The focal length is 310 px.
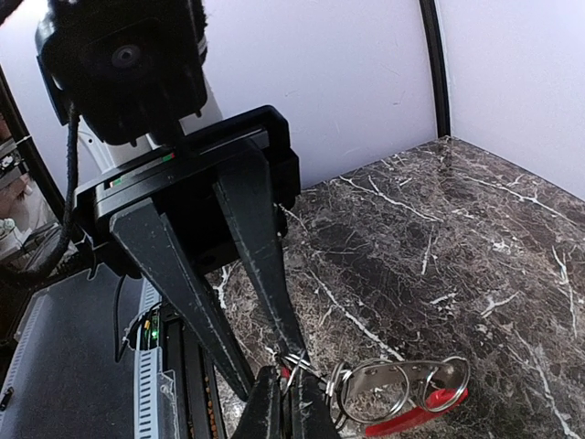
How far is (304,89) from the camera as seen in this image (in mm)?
661

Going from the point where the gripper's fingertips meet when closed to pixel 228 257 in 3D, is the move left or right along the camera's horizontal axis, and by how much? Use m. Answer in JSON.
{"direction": "left", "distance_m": 0.028}

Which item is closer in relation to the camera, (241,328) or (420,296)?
(420,296)

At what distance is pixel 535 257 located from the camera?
364mm

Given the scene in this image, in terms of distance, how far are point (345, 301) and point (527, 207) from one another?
1.258 ft

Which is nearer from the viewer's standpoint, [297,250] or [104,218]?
[104,218]

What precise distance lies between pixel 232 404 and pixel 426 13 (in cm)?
90.9

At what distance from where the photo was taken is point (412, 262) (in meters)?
0.442

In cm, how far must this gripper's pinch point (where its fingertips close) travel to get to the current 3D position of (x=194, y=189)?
7.6

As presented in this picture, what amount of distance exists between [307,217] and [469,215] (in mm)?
309

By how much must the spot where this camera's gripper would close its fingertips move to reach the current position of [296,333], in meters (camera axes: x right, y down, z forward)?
(0.004, -0.016, 0.002)

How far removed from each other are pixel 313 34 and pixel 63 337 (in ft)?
2.703

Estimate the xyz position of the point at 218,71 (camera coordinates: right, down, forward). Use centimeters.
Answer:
(-13.4, -30.7, 59.1)

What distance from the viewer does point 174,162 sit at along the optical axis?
4.61 inches

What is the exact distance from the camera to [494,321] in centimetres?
31.5

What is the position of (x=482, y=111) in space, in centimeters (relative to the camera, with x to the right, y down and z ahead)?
(48.7, -26.8, 63.3)

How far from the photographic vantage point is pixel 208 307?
0.097m

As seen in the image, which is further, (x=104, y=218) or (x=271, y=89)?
(x=271, y=89)

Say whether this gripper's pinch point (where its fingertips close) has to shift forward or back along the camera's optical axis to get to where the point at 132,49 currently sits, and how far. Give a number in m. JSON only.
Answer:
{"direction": "back", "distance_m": 0.035}

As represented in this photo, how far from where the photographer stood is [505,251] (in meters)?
0.394

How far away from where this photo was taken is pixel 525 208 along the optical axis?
1.478 feet

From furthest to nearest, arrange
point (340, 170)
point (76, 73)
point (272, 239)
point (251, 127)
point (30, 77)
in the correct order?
point (340, 170) → point (30, 77) → point (251, 127) → point (272, 239) → point (76, 73)

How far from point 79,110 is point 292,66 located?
64.6cm

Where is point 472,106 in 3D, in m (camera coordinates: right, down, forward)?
(0.476, -0.287, 0.660)

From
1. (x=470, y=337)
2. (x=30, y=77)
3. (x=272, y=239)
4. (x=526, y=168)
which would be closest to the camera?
(x=272, y=239)

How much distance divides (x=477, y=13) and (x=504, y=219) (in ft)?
1.526

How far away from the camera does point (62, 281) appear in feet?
2.199
